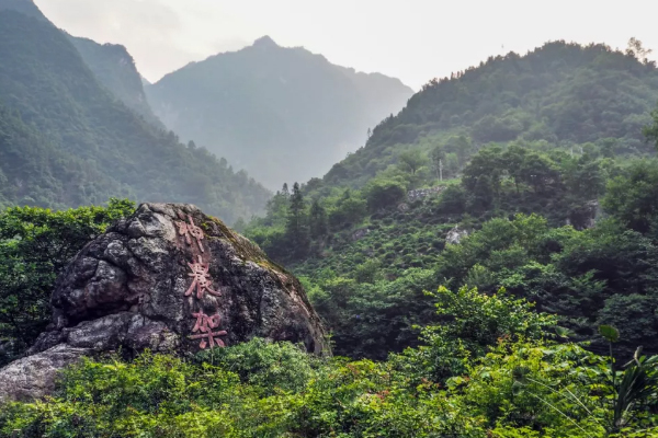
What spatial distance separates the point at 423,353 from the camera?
769 centimetres

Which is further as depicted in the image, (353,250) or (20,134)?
(20,134)

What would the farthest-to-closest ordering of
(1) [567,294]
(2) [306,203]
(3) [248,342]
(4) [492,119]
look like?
(4) [492,119] > (2) [306,203] > (1) [567,294] > (3) [248,342]

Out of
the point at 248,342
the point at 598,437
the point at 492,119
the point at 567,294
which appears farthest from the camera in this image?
the point at 492,119

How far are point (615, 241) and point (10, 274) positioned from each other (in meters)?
18.6

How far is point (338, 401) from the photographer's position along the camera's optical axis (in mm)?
5895

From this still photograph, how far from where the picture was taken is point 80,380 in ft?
25.2

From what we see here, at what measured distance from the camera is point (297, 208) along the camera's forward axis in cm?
3186

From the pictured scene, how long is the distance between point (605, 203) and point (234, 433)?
57.3 feet

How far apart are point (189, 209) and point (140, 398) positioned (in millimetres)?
6118

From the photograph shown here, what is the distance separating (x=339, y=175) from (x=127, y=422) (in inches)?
2037

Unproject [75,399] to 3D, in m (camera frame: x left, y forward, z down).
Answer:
(4.18, 7.22, 2.97)

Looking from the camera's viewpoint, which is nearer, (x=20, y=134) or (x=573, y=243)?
(x=573, y=243)

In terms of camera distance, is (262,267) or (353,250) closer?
(262,267)

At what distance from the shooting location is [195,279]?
10664 millimetres

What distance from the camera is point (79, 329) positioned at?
9562mm

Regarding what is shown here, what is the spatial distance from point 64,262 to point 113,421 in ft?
26.3

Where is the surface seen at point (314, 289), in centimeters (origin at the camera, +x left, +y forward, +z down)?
(67, 1970, 318)

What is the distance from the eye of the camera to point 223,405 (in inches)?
261

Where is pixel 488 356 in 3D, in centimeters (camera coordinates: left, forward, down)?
(-232, 638, 200)

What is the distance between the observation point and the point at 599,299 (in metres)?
14.6

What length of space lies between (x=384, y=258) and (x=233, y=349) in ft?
57.0

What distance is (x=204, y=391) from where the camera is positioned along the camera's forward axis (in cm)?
768
